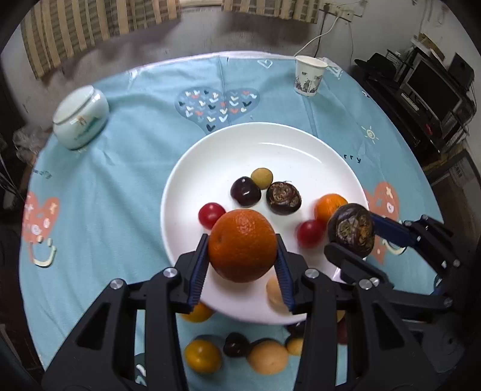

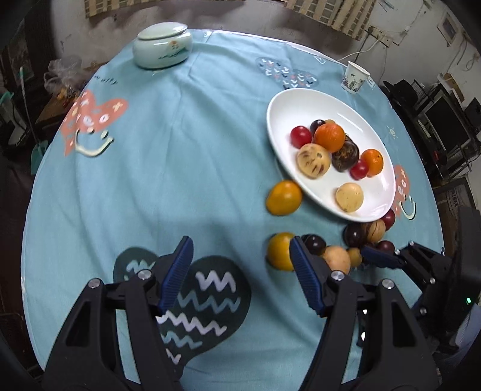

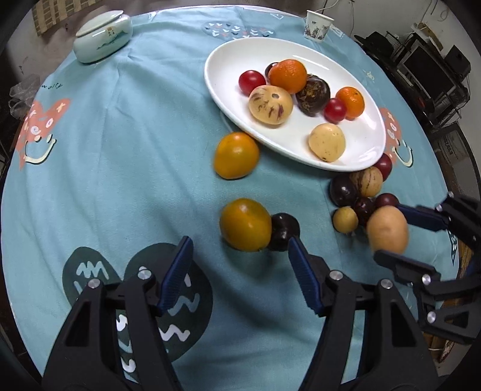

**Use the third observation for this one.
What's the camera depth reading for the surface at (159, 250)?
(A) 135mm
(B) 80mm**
(A) 135mm

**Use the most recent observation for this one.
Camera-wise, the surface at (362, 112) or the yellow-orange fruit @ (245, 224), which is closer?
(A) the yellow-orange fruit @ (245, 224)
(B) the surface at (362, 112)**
(A) the yellow-orange fruit @ (245, 224)

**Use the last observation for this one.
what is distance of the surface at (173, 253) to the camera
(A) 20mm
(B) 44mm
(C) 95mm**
(C) 95mm

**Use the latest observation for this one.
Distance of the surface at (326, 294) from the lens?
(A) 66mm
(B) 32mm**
(A) 66mm

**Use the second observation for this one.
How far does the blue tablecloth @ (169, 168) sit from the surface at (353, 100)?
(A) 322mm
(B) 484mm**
(B) 484mm

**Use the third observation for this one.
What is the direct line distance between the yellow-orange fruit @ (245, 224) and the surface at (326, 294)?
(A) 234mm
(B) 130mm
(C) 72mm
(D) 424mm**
(C) 72mm

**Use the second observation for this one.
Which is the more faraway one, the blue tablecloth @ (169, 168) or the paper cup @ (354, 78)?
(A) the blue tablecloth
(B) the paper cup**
(B) the paper cup

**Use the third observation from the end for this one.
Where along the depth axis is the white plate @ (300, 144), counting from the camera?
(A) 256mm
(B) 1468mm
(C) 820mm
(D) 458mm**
(A) 256mm

